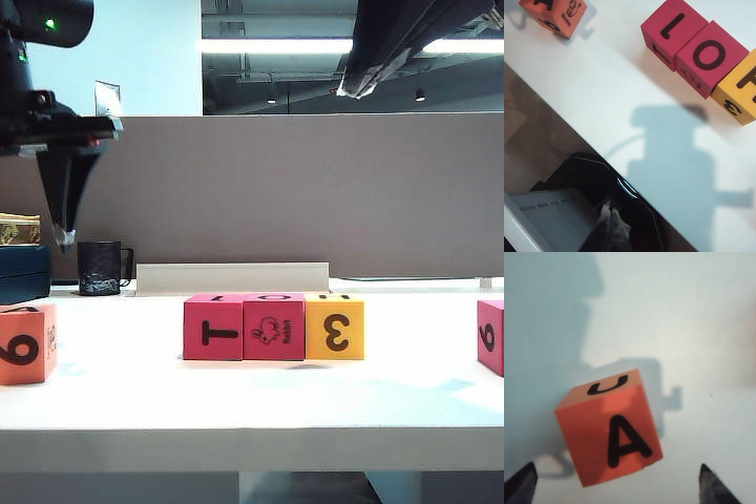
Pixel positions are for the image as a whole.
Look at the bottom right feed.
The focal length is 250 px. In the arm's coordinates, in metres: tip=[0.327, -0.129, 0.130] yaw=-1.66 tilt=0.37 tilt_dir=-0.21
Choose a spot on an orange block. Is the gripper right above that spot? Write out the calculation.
Orange block: at (608, 427)
Spot straight below the gripper: (621, 426)
Offset right in the picture ≈ -0.008 m
Offset up in the picture ≈ -0.001 m
Picture right, in the arm's axes = (cos(yaw), sin(yaw)) = (cos(-1.66), sin(-1.66)) = (-0.089, -0.996)
Picture up, in the arm's axes = (-sin(yaw), cos(yaw)) = (0.996, -0.089)
Move = offset right × picture right + offset up × picture up = -0.008 × (-0.089, -0.996) + (-0.001) × (0.996, -0.089) = (0.000, 0.008) m
New position = tip + move = (0.327, -0.129) + (0.000, 0.008) = (0.327, -0.121) m
Length of the move = √(0.000² + 0.008²) = 0.008 m
Lined up (within 0.02 m)? 0.008 < 0.02, so yes
